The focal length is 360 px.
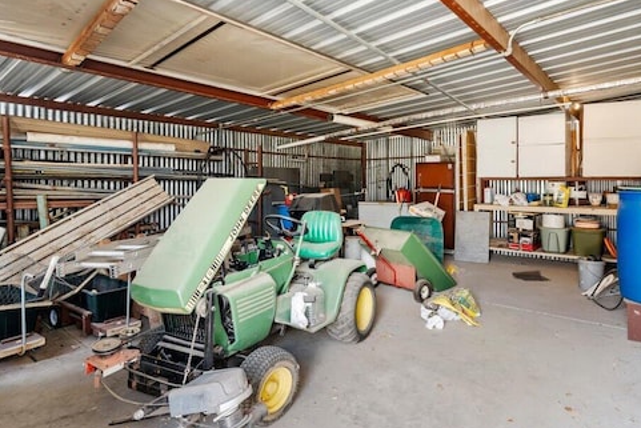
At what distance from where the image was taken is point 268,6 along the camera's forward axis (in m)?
2.71

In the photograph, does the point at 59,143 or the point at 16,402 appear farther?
the point at 59,143

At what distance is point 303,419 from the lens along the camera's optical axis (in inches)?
94.0

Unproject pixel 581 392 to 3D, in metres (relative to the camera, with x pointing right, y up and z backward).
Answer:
(1.87, -1.27, -2.41)

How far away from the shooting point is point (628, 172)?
5.05 meters

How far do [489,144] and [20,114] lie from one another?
302 inches

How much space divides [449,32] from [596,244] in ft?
14.7

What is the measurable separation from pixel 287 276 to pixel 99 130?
15.0 ft

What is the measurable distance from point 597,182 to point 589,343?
4.51 metres

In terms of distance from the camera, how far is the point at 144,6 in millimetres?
2725

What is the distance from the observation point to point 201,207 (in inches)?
103

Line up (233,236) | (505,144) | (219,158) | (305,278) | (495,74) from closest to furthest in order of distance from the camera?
(233,236)
(305,278)
(495,74)
(505,144)
(219,158)

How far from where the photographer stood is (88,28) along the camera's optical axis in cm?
297

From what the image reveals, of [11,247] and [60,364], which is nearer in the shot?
[60,364]

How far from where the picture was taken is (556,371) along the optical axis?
8.89 ft

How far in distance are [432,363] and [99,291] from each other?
3.49 metres

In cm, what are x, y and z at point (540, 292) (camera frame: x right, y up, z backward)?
(306, -108, -468)

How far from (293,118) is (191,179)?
231 cm

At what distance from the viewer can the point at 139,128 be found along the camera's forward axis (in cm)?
674

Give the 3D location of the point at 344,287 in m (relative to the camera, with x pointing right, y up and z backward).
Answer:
(0.24, -0.65, -3.23)

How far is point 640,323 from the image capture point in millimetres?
3015

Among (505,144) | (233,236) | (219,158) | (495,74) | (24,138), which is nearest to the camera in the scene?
(233,236)

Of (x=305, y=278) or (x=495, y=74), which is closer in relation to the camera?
(x=305, y=278)
